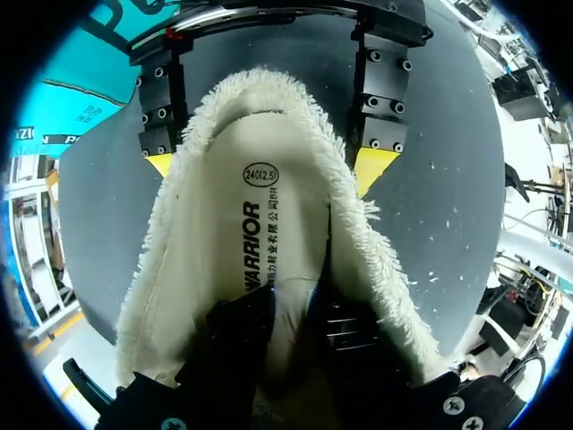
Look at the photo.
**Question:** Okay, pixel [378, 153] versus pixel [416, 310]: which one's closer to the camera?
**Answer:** Of pixel [378, 153] and pixel [416, 310], the lower depth value goes to pixel [378, 153].

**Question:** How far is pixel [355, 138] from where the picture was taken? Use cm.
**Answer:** The range from the camera to pixel [355, 138] is 7.1cm.

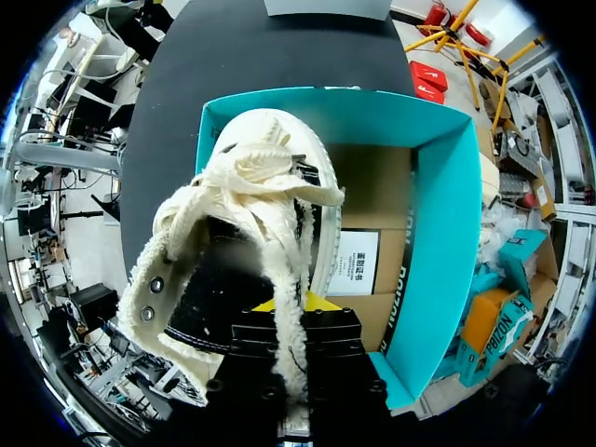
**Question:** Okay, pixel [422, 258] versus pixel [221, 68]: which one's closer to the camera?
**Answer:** Of pixel [422, 258] and pixel [221, 68], the lower depth value goes to pixel [422, 258].

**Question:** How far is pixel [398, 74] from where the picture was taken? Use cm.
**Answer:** The range from the camera to pixel [398, 74] is 27.1cm.

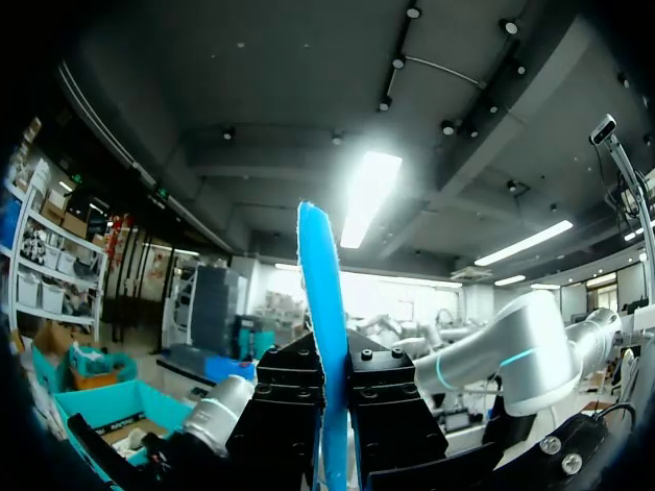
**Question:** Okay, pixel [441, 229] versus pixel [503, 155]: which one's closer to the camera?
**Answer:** Of pixel [441, 229] and pixel [503, 155], the lower depth value goes to pixel [503, 155].

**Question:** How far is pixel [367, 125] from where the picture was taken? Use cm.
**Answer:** The range from the camera to pixel [367, 125] is 186.5cm.

